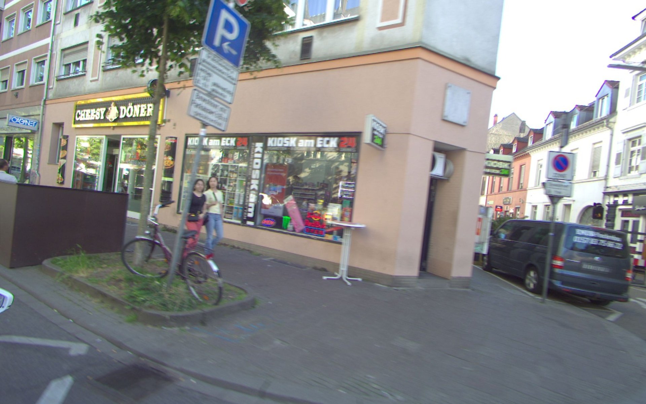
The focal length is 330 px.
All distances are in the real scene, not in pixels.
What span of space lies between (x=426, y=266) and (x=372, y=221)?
2103mm

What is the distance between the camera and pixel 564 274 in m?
7.84

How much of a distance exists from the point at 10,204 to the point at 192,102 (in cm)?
371

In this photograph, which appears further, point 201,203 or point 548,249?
point 548,249

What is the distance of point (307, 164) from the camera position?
13.0 metres

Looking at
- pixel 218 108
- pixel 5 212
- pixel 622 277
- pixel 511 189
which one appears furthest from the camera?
pixel 511 189

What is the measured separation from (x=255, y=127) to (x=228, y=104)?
14.2 ft

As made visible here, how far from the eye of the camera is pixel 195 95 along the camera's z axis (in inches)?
149

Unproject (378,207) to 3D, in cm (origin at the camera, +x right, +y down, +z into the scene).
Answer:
(107, -7, 663)

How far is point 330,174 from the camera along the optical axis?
13.0 meters

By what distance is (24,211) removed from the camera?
5106mm

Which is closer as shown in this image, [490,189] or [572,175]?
[572,175]

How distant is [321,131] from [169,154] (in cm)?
535

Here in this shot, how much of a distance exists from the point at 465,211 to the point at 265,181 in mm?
4700

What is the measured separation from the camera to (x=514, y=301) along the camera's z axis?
22.6 feet

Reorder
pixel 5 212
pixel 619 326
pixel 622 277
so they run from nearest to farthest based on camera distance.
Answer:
pixel 5 212, pixel 619 326, pixel 622 277

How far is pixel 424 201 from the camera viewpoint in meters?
6.61

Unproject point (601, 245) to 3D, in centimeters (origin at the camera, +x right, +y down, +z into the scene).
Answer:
(650, 78, 779)

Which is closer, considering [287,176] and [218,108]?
[218,108]

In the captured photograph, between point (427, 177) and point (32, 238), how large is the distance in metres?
6.86

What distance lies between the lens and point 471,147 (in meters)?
7.08

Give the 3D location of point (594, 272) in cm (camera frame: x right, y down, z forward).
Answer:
(632, 138, 778)

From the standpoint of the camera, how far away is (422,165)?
6525 millimetres
